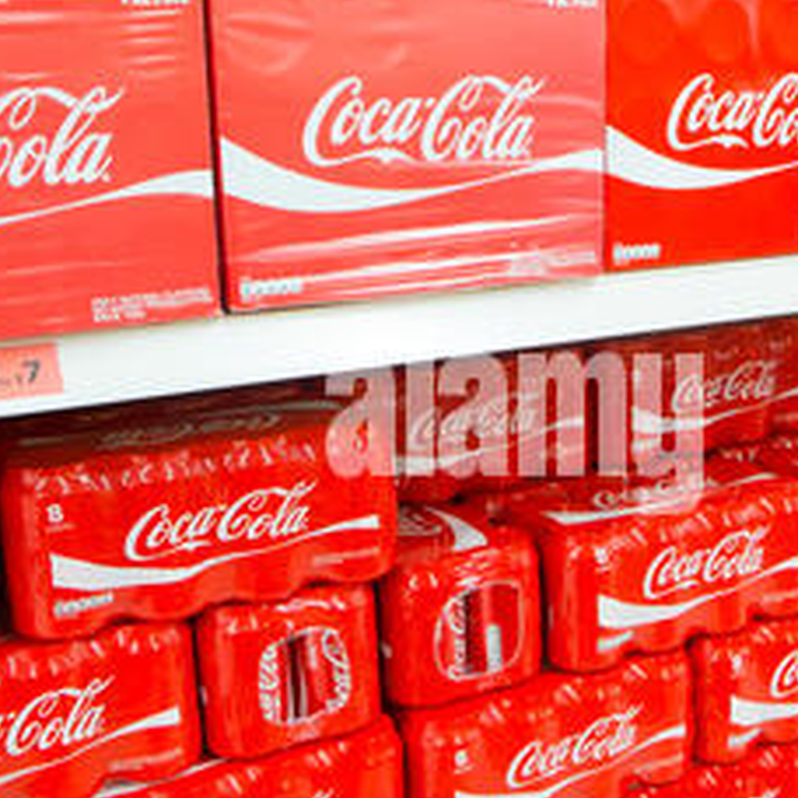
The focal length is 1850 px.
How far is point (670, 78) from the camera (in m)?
1.30
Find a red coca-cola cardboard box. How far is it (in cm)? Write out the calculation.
Pixel: (404, 131)
Opposite edges: (218, 134), (600, 124)
Size in pixels = sqrt((600 - 218)^2 + (134 - 124)^2) = 382 px
True size ≈ 25.0 cm
Distance from the camera = focal length * true size / size in pixels = 1850 * 25.0 / 382 = 121.1 cm
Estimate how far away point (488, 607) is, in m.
1.37
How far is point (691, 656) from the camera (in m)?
1.48
